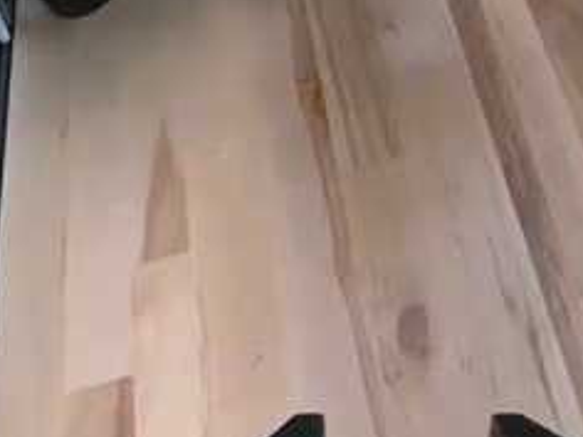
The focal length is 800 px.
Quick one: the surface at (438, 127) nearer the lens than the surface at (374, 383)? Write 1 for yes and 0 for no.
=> 0
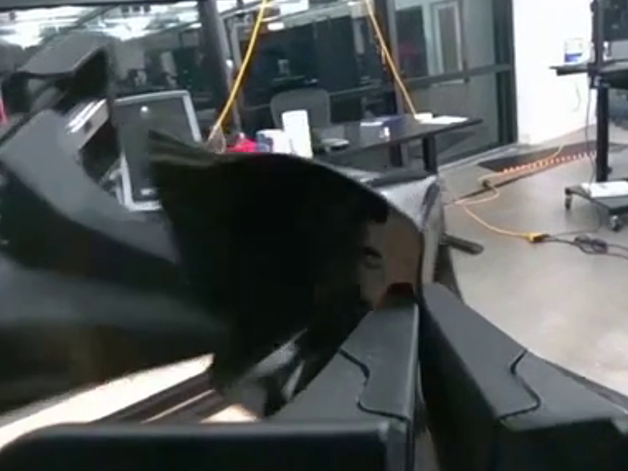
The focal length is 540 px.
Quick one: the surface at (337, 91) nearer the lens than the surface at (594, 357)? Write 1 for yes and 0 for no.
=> 0
